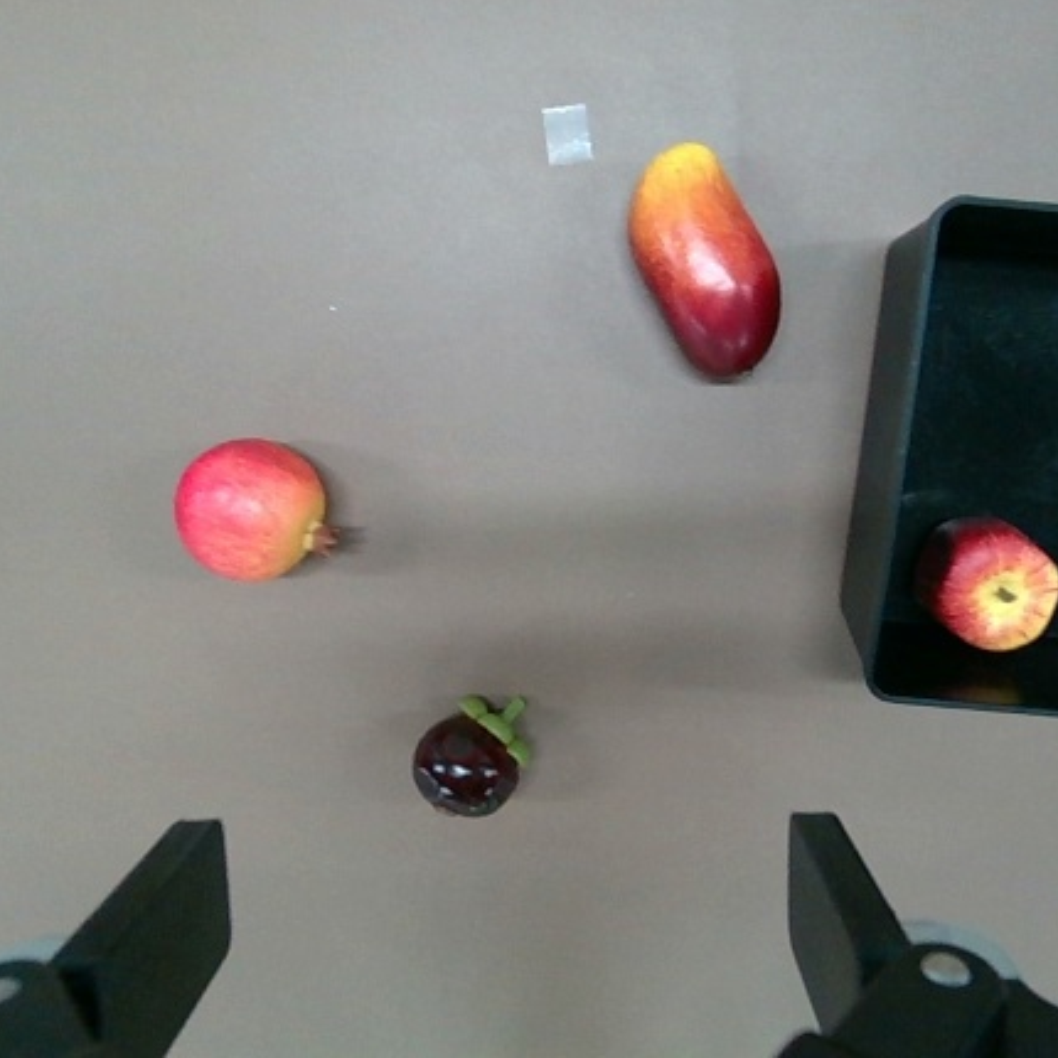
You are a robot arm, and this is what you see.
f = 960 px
How far does the red apple at (990, 584) lie from the point of view of this shot in inches?
19.4 in

width of the red apple at (990, 584) in inches?
2.9 in

